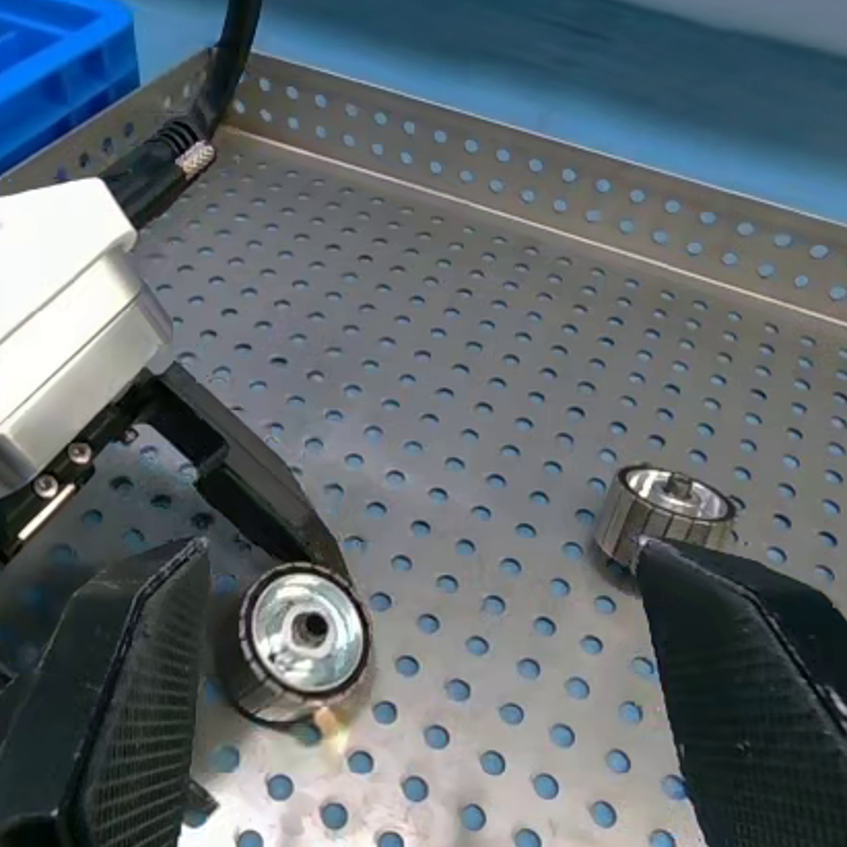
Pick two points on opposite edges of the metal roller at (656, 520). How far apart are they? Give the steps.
Real size: about 3.6 cm
Edge pixels: (606, 502), (724, 545)
Size in pixels = sqrt((724 - 606)^2 + (545 - 502)^2) = 126 px
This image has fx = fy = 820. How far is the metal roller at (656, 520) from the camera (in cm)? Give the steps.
Depth = focal length * real size / size in pixels = 820 * 3.6 / 126 = 23.4 cm
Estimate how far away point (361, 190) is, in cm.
38.8
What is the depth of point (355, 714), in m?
0.217
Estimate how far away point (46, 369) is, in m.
0.121
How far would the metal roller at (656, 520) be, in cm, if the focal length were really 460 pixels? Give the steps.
Depth = focal length * real size / size in pixels = 460 * 3.6 / 126 = 13.1 cm
